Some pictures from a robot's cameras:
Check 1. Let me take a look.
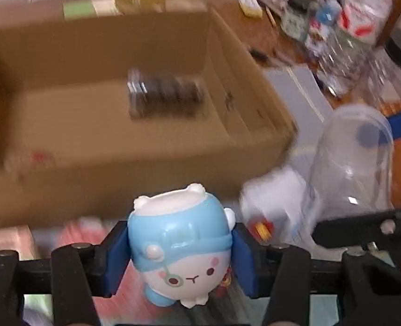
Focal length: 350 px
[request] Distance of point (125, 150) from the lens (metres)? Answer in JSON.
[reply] {"estimate_m": 0.385}
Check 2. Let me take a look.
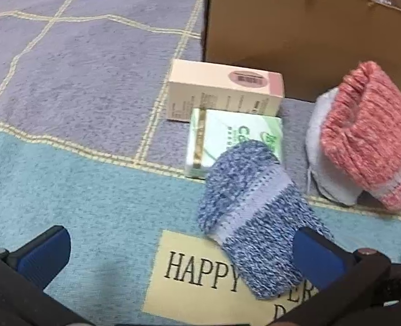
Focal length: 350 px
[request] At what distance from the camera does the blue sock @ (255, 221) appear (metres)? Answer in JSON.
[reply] {"estimate_m": 0.177}
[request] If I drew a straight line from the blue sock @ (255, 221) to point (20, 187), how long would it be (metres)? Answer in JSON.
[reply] {"estimate_m": 0.157}
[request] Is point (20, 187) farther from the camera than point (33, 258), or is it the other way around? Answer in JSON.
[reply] {"estimate": "point (20, 187)"}
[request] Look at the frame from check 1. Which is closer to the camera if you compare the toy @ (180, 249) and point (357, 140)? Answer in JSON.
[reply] {"estimate": "toy @ (180, 249)"}
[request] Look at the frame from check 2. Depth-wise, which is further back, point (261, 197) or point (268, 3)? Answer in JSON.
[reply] {"estimate": "point (268, 3)"}
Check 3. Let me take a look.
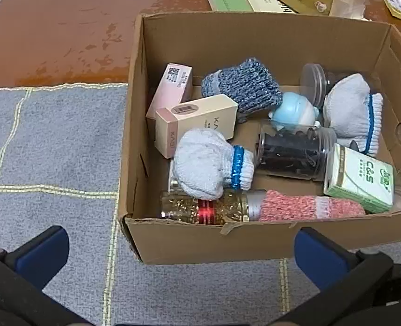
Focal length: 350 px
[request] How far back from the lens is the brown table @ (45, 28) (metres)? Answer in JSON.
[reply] {"estimate_m": 0.485}
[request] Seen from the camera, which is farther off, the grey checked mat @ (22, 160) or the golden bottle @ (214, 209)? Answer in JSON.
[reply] {"estimate": "grey checked mat"}
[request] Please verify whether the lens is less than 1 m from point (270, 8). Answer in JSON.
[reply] {"estimate": true}
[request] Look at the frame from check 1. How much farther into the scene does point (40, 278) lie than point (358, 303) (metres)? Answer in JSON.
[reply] {"estimate_m": 0.021}
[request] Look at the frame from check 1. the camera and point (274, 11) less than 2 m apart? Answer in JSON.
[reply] {"estimate": true}
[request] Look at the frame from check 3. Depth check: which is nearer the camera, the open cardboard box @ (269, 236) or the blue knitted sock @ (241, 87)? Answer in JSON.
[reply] {"estimate": "open cardboard box"}
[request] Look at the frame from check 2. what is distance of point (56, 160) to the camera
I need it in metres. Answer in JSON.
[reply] {"estimate_m": 0.231}
